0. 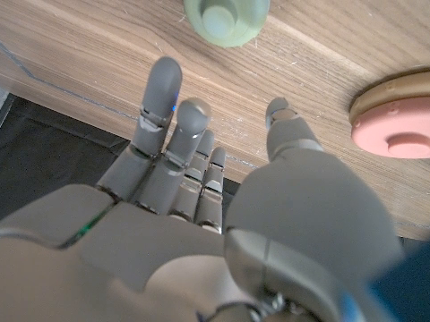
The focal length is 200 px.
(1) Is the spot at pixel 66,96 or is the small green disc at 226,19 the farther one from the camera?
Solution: The spot at pixel 66,96
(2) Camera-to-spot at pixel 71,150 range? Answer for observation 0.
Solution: Approximately 0.631 m
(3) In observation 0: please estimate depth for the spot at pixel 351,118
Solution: Approximately 0.220 m
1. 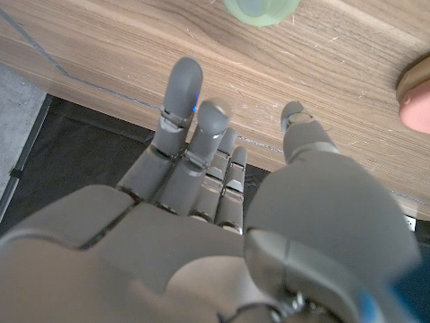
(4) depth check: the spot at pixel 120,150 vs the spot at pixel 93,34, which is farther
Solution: The spot at pixel 120,150
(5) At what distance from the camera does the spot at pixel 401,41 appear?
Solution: Approximately 0.163 m
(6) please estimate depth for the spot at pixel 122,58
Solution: Approximately 0.322 m
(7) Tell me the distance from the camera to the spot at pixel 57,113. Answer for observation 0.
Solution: Approximately 0.635 m
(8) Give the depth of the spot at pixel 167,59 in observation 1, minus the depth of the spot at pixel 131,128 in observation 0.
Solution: -0.255 m
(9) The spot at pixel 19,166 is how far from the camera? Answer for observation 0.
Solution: Approximately 0.587 m
